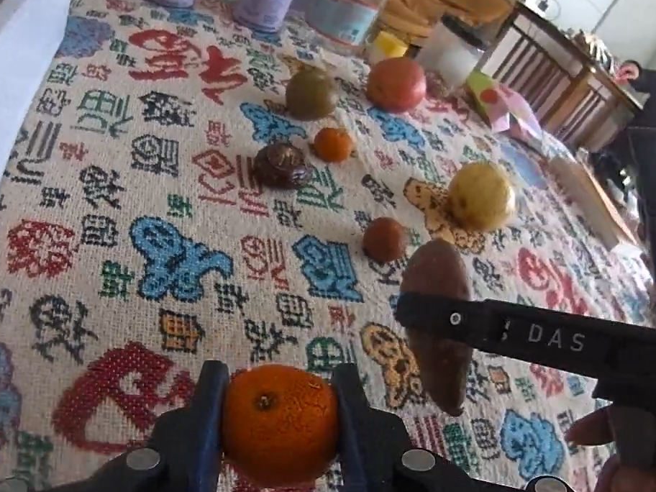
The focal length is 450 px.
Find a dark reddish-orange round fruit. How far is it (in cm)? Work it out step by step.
Location: (383, 241)
Edge pixels: (362, 240), (407, 240)
Size in the image = 407 - 362 = 45 px
True size ≈ 3.1 cm
Distance from the camera = focal length × true size / size in the image = 450 × 3.1 / 45 = 31.0 cm
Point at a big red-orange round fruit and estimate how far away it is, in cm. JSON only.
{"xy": [280, 413], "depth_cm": 9.8}
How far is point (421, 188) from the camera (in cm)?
40.2
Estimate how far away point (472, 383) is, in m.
0.276
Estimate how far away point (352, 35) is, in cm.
52.7
